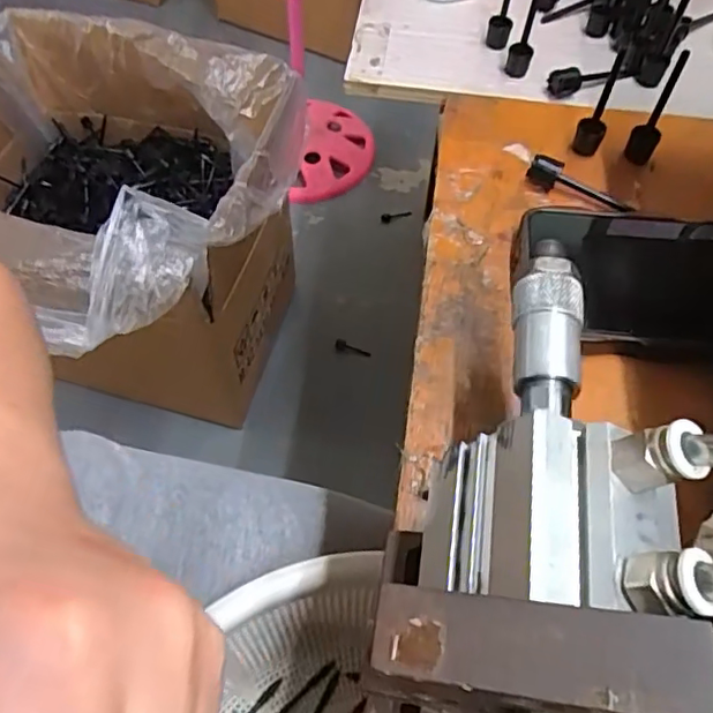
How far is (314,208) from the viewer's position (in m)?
1.28

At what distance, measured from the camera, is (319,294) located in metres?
1.16

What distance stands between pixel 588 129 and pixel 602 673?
293 mm

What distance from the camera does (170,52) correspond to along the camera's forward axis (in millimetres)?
829

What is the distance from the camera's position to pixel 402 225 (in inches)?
49.91

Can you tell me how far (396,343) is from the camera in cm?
112.7

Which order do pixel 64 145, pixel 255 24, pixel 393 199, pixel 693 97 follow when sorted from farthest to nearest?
pixel 255 24 → pixel 393 199 → pixel 64 145 → pixel 693 97

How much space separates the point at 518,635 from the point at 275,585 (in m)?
0.30

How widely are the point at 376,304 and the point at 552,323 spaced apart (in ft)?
3.03

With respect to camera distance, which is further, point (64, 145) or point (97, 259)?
point (64, 145)

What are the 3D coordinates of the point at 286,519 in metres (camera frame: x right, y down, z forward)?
(-0.051, 0.116, 0.469)

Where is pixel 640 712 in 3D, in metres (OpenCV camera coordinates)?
(0.056, 0.070, 0.133)

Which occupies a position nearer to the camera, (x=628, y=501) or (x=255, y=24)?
(x=628, y=501)

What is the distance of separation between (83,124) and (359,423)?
0.65m

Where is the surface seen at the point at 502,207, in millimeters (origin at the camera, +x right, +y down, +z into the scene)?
(77, -79, 346)

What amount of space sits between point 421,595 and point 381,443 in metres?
0.95

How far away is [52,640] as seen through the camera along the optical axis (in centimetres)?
9.8

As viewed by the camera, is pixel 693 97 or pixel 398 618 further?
pixel 693 97

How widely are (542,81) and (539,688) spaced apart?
356 millimetres

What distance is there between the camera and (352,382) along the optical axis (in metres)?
1.13

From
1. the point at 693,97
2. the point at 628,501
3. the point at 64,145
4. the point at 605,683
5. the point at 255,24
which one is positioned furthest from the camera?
the point at 255,24

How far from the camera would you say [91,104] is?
0.97m

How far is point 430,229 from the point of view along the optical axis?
0.34 m
